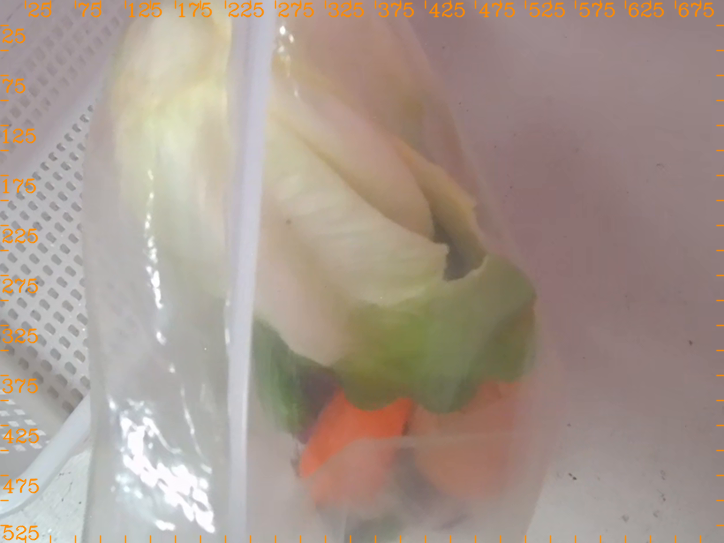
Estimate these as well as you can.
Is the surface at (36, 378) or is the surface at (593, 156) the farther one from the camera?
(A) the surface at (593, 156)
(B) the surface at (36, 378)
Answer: A
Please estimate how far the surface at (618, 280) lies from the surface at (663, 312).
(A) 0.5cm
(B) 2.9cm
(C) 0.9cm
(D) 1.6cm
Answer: B
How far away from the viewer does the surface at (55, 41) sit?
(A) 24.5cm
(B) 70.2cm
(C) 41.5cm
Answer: C
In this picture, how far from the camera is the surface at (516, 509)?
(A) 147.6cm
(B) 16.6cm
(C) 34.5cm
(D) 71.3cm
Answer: C
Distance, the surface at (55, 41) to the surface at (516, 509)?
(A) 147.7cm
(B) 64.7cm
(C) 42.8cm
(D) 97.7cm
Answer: C
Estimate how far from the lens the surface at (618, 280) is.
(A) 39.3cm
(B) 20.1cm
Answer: A
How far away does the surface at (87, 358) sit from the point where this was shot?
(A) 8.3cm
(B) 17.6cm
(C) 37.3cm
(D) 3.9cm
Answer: C
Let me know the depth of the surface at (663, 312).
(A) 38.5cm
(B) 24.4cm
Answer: A
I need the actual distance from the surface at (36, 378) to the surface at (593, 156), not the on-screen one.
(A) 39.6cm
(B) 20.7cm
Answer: A
